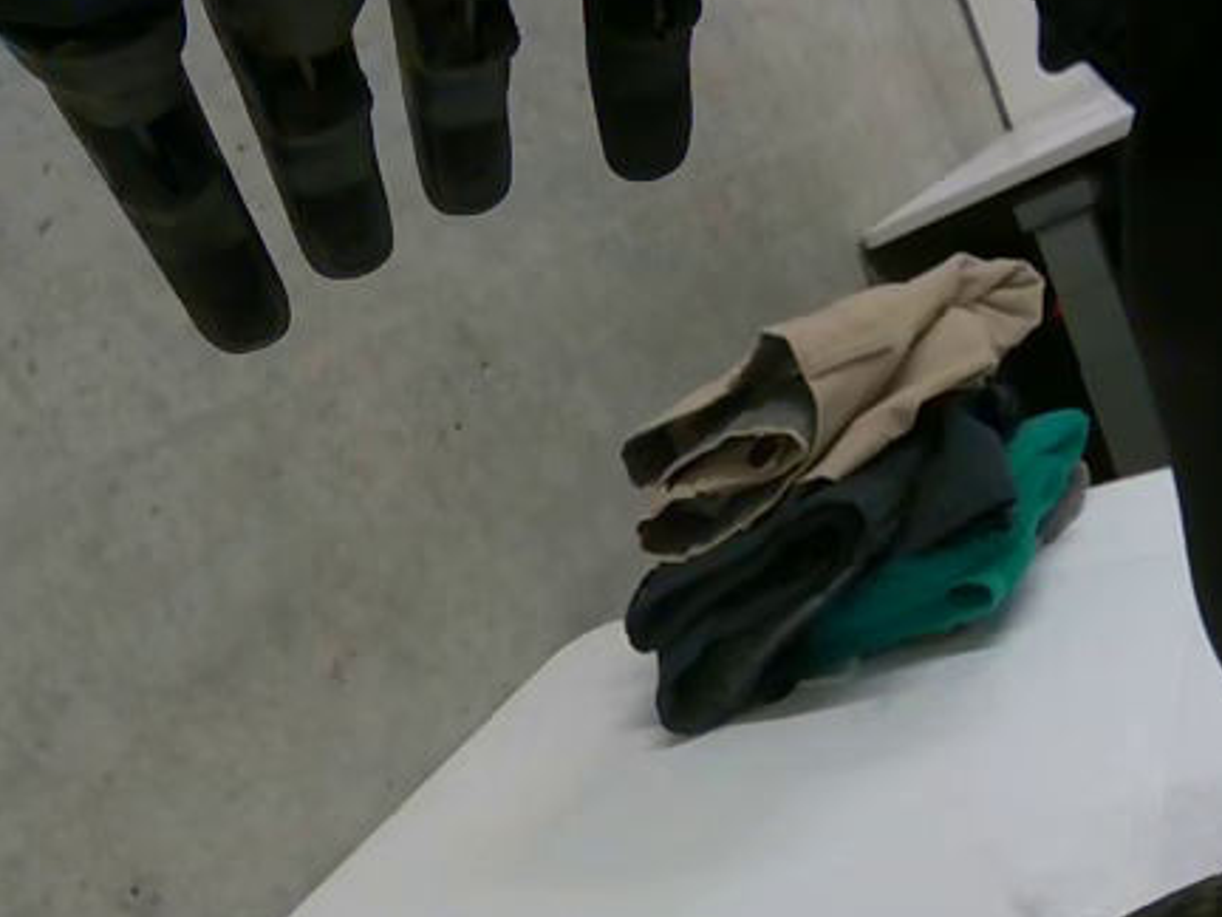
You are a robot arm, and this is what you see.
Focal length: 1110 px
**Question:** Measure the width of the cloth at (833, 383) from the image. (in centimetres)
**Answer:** My estimate is 7.9 centimetres.

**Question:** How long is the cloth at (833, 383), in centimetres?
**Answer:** Estimated 26.1 centimetres.

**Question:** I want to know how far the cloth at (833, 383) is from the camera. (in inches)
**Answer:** Looks like 21.9 inches.

